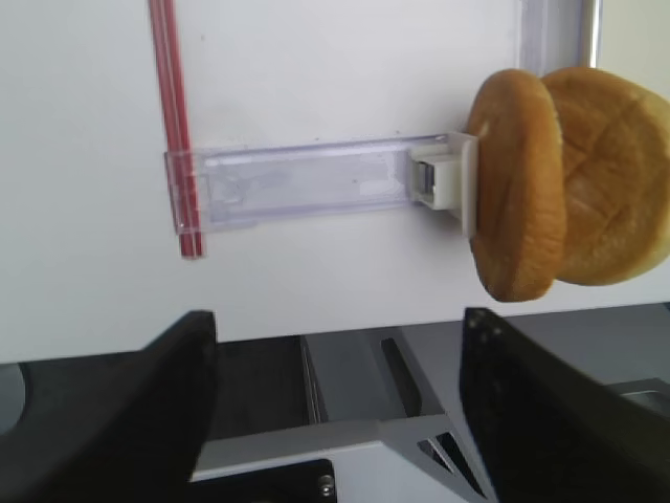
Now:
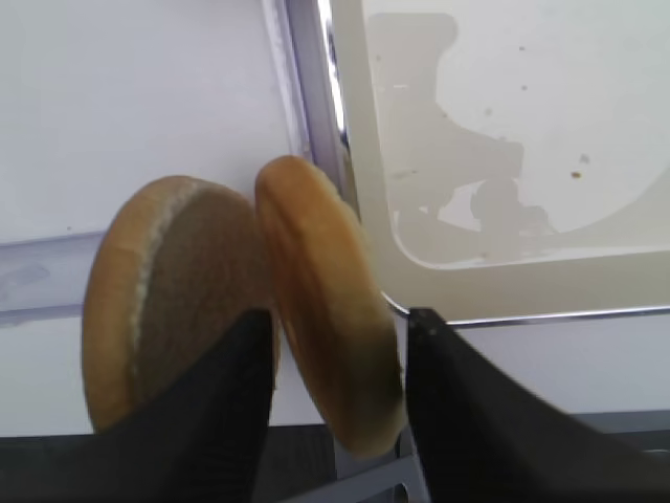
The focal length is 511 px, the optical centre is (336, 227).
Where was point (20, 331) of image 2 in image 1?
[249, 232]
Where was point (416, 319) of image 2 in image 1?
on the gripper
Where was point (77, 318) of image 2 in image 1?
[307, 219]
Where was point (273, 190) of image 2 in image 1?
[587, 79]
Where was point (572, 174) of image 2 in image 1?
out of view
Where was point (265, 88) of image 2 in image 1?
[505, 32]
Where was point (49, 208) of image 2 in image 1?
[309, 118]
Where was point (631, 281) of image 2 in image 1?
out of view
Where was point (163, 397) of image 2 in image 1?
on the gripper
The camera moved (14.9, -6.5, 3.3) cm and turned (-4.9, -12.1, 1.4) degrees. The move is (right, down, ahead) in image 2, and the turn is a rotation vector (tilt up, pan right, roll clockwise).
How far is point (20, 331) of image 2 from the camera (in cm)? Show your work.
Same point in image 1: (249, 232)
Lens distortion: small
Corrected for the turn = (249, 232) rotated by (4.9, 12.1, -1.4) degrees = (357, 189)
Parallax in x = 357 − 20 = 337 px
Pixels from centre = 357 − 336 = 21 px
Depth = (focal length × move right − pixels from centre × move ahead) / parallax = (511 × 14.9 − 21 × 3.3) / 337 = (7613.9 − 69.3) / 337 = 7544.6 / 337 = 22.4 cm
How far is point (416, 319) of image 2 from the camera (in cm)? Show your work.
Same point in image 1: it moves with the camera, so can't triangulate
Estimated depth ≈ 10.9 cm
